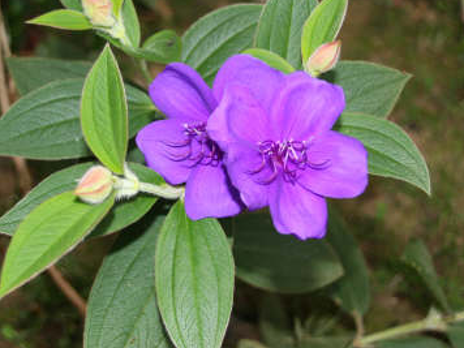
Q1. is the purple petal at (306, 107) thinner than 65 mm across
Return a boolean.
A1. true

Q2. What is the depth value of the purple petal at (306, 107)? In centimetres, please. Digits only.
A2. 54.3

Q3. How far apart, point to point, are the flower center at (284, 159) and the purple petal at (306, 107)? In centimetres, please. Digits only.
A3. 3.0

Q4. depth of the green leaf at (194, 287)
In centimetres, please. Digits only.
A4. 57.1

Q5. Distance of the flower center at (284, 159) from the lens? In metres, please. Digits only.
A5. 0.550

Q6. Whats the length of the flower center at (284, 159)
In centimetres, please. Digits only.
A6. 4.2

